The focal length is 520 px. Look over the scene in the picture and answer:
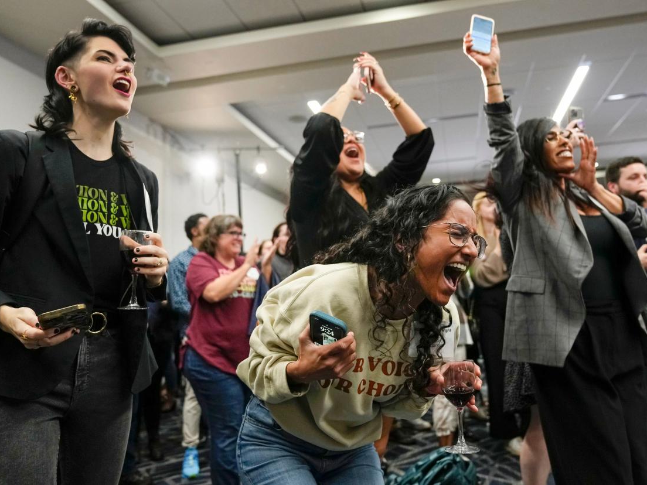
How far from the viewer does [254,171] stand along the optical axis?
9.59 meters

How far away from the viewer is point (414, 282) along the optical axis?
3.86 ft

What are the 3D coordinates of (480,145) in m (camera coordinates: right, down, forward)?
(2.64, -1.63, 8.67)

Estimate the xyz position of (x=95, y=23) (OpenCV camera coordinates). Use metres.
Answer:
(-0.63, -0.61, 1.44)

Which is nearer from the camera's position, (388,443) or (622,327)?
(622,327)

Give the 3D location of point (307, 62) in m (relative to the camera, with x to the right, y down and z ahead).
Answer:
(-0.16, -1.83, 5.25)

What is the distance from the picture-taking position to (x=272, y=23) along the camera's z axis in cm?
471

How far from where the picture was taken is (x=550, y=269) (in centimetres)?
188

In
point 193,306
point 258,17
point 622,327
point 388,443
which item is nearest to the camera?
point 622,327

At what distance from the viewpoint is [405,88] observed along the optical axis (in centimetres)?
614

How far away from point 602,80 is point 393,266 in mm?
6277

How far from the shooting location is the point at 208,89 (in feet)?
18.7

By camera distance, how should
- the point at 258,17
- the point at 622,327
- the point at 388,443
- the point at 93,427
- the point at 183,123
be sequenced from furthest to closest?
the point at 183,123, the point at 258,17, the point at 388,443, the point at 622,327, the point at 93,427

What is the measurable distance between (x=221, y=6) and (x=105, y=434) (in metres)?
3.99

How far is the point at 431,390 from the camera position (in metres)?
1.22

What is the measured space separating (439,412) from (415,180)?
1930 millimetres

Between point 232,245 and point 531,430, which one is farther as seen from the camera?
point 232,245

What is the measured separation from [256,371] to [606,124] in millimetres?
8238

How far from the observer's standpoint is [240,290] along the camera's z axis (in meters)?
2.94

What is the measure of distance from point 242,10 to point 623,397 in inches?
161

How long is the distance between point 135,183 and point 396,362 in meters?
0.88

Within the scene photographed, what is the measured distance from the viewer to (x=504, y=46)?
4.90 metres

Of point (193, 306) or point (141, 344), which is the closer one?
point (141, 344)
